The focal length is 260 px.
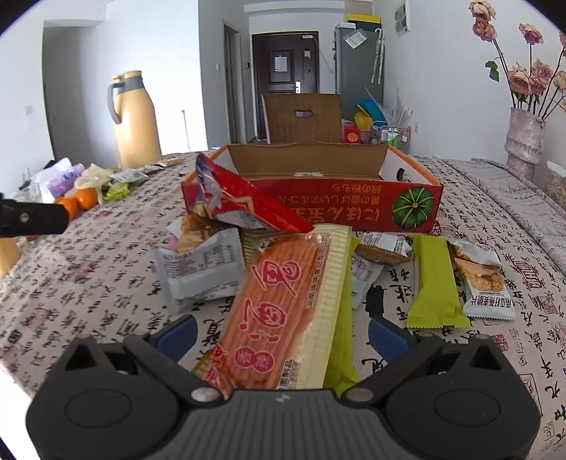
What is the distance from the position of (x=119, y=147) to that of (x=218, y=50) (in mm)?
2914

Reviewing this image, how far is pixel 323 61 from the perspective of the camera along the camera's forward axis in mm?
3593

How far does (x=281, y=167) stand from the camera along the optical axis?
0.490 metres

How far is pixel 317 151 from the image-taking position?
46.7 cm

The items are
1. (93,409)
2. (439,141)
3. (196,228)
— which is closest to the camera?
(93,409)

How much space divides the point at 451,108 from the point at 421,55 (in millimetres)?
649

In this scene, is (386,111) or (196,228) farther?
(386,111)

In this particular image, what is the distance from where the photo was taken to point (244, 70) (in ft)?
11.281

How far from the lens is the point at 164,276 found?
0.202m

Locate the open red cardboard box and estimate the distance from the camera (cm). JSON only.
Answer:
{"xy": [417, 203], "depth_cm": 28.8}

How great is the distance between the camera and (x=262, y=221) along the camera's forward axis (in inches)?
7.65

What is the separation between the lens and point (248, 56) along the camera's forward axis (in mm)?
3505

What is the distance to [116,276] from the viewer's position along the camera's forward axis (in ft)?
0.850

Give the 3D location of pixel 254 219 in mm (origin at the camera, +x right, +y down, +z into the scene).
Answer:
(-22, -27, 195)

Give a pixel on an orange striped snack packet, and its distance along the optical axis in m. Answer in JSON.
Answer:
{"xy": [283, 311], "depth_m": 0.167}

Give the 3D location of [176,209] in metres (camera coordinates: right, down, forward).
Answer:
(-0.173, -0.075, 0.397)

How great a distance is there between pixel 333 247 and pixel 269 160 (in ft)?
1.149

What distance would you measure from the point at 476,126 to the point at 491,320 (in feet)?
3.833

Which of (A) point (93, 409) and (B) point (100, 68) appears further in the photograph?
(B) point (100, 68)
